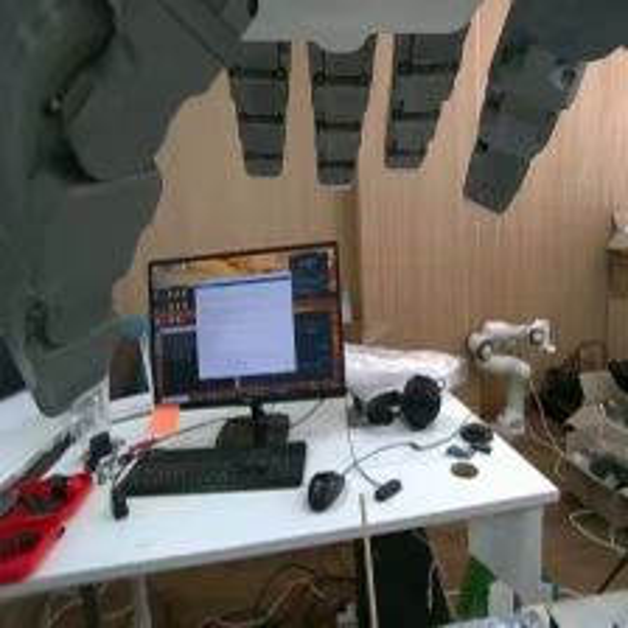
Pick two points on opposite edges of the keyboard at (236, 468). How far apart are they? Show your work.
Real span ≈ 43.1 cm
Endpoints: (126, 473), (303, 466)
Span in the image = √((303 - 126)² + (473 - 466)²) = 177 px
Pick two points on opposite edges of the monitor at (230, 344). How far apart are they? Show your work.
Real span ≈ 52.9 cm
Endpoints: (151, 349), (341, 339)
Span in the image = √((341 - 151)² + (349 - 339)²) = 190 px
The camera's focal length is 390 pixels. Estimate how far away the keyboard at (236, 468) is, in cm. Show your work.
Depth = focal length · real span / span in the image = 390 · 43.1 / 177 = 95.0 cm
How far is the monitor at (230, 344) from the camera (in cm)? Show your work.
Depth = focal length · real span / span in the image = 390 · 52.9 / 190 = 108.6 cm
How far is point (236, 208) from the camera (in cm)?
253.9
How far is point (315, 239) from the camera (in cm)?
260.8
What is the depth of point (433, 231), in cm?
247.7
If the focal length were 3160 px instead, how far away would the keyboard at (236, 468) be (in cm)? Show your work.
Depth = focal length · real span / span in the image = 3160 · 43.1 / 177 = 769.5 cm
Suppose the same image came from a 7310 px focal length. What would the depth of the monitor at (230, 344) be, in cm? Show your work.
Depth = focal length · real span / span in the image = 7310 · 52.9 / 190 = 2035.3 cm
